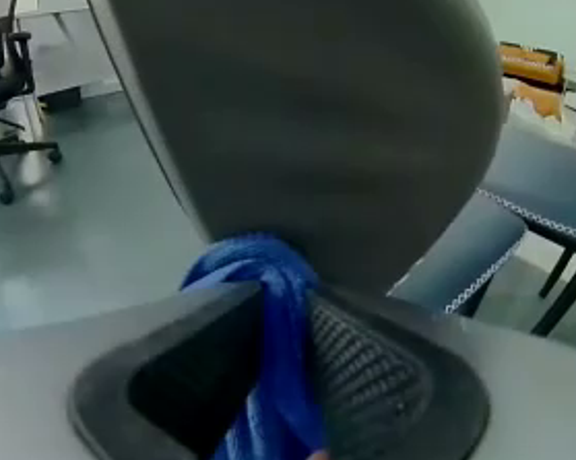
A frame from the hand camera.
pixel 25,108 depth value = 1.54 meters
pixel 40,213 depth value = 1.07 meters
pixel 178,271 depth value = 0.95 meters
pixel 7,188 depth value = 1.05 meters
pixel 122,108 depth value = 2.02 meters
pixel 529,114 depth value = 2.07 meters
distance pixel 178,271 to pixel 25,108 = 1.67 meters
